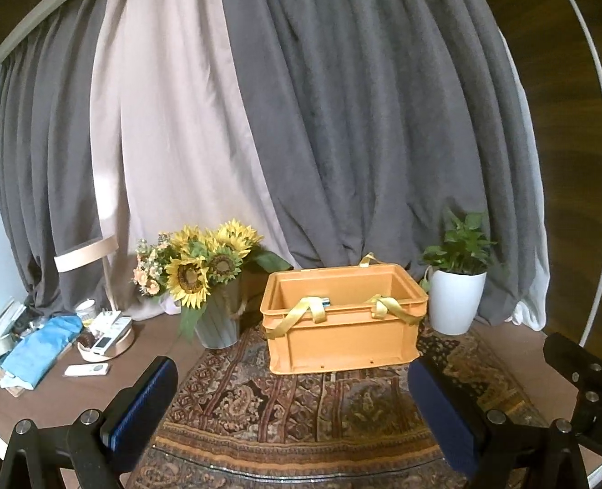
Is the patterned rug at 296,424 at a shallower depth than the orange crate at 341,333? Return JSON.
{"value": true}
i need the depth for the white potted plant at 455,297
Answer in millimeters. Return JSON.
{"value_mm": 520}
Is it more than 300 mm from the camera to the spot at 273,236? Return JSON.
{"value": true}
I need the actual distance from the orange crate at 341,333 to the white potted plant at 455,297, not the on-screen one. Answer in millimeters. Return JSON.
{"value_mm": 267}
Tell me the distance from the viewpoint to the spot at 97,327. Answer in millimeters. Return JSON.
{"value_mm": 590}
How much further from the camera does the spot at 331,184 appear to be than the spot at 175,457? Answer in millimeters. Return JSON.
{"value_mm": 347}
